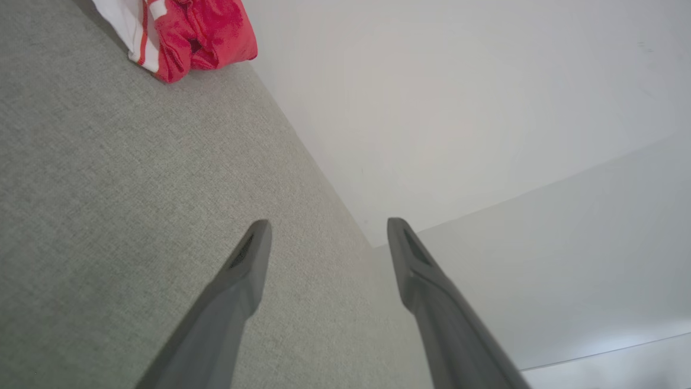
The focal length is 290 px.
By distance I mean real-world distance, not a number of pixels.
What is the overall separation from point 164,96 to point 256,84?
150 mm

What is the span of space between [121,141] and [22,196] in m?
0.058

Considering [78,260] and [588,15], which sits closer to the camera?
[78,260]

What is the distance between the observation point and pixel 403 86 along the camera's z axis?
569mm

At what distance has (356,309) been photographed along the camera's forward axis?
0.337 meters

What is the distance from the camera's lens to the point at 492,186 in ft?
2.298

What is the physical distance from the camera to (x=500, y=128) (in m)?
0.610

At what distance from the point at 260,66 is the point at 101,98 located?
0.441 meters

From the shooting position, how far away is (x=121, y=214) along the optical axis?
0.152m

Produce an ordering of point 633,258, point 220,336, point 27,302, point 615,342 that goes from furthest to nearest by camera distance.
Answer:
point 615,342, point 633,258, point 27,302, point 220,336

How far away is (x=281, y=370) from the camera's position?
8.40 inches

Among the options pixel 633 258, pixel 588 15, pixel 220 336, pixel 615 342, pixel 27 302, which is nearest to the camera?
pixel 220 336

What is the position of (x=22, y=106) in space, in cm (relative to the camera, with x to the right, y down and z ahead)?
(-16.0, -4.3, 12.6)

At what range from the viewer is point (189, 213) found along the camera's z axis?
0.618ft

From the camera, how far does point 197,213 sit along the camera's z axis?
194mm

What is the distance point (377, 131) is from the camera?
24.91 inches

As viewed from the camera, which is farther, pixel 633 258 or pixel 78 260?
pixel 633 258

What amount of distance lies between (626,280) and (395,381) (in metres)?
0.934

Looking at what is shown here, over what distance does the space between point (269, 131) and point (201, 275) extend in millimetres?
182

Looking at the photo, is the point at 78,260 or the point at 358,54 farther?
the point at 358,54

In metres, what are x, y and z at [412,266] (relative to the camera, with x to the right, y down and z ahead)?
(0.018, 0.020, 0.081)

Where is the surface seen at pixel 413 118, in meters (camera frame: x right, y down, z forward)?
(0.142, -0.161, 0.609)

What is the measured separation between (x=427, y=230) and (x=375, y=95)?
0.410 meters
